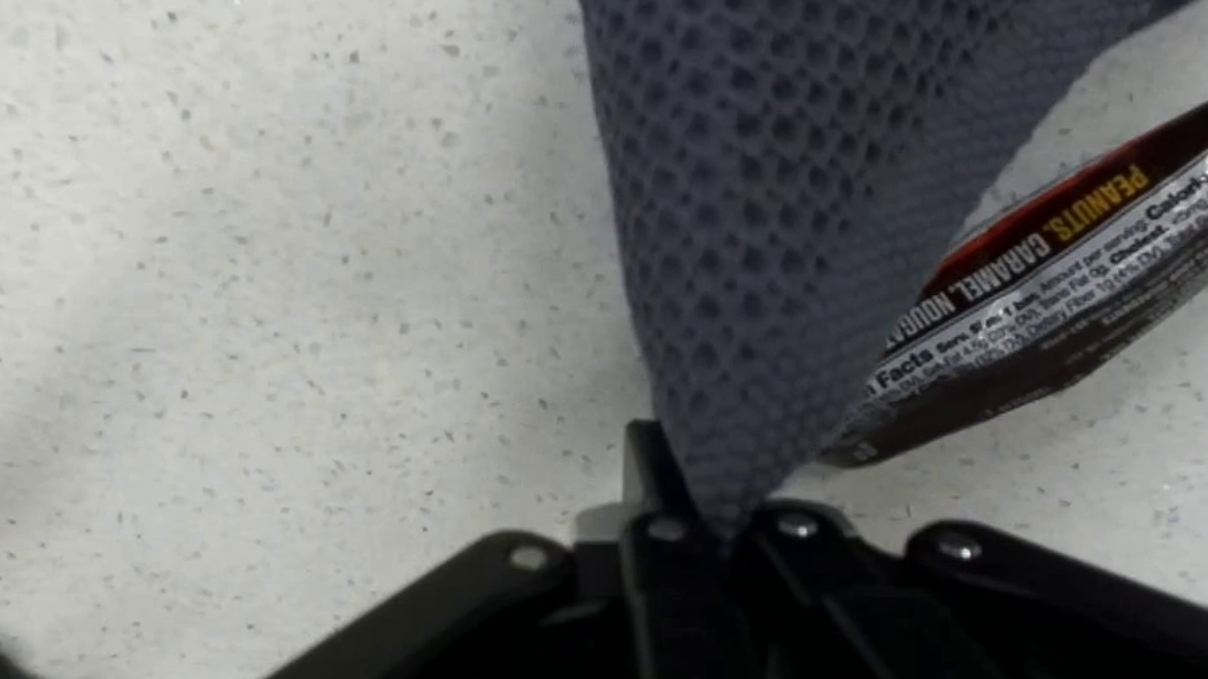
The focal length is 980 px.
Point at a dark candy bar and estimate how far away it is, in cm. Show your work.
Location: (1093, 271)
Edge pixels: (1029, 200), (1129, 343)
Span in the image = sqrt((1129 - 1029)^2 + (343 - 200)^2) = 174 px
Real span ≈ 3.6 cm
Depth = focal length * real span / span in the image = 980 * 3.6 / 174 = 20.3 cm
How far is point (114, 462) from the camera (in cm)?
27.5
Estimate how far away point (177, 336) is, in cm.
25.1
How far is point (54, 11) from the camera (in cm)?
21.0
